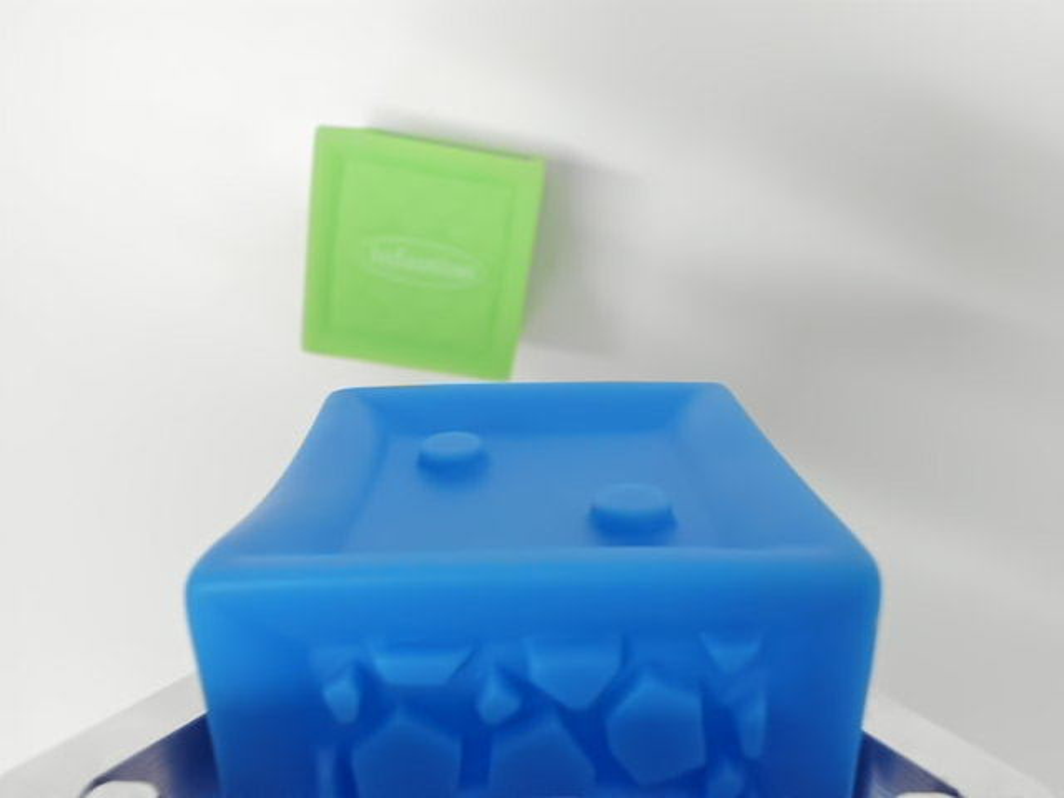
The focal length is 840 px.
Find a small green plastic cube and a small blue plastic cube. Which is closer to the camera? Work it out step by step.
Small green plastic cube: pixel (423, 225), depth ≈ 20.3 cm
Small blue plastic cube: pixel (496, 591), depth ≈ 6.9 cm
Comparison: 6.9 < 20.3
Closer: small blue plastic cube
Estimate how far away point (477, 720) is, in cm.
7.3
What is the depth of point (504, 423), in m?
0.102
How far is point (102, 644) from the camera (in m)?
0.293
